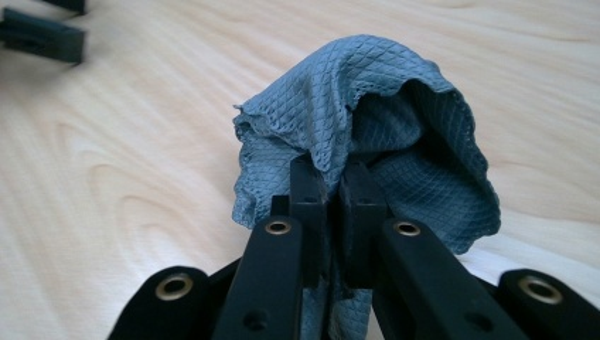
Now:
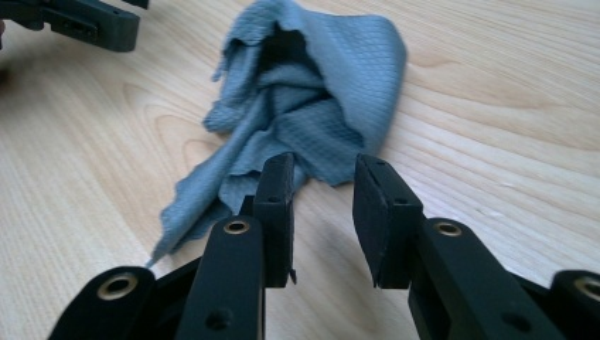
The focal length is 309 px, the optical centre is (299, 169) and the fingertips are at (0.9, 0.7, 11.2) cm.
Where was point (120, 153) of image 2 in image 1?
[48, 211]
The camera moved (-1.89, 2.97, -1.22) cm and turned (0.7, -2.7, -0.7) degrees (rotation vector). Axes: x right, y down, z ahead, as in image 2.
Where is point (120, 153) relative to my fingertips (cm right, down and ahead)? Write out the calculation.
Match in image 1: (48, 211)
Lens distortion: small
Corrected for the turn = (48, 211) rotated by (-0.7, 2.7, 0.7) degrees = (70, 210)
Parallax in y = 210 - 153 = 57 px
Pixels from centre = 210 - 169 = 41 px
Depth = (focal length · move down - pixels from centre · move ahead) / parallax = (309 · 2.97 - 41 · (-1.22)) / 57 = (917.73 - (-50.02)) / 57 = 967.75 / 57 = 17.0 cm
Right of the camera = (x - centre x) · depth / focal length = (120 - 299) · 17.0 / 309 = -9.8 cm
Down from the camera = (y - centre y) · depth / focal length = (153 - 169) · 17.0 / 309 = -0.9 cm
From the fingertips = (right, down, depth) - fingertips = (-9.8, -0.9, 17.0) - (0.9, 0.7, 11.2) = (-10.7, -1.6, 5.8) cm
Between the fingers? no
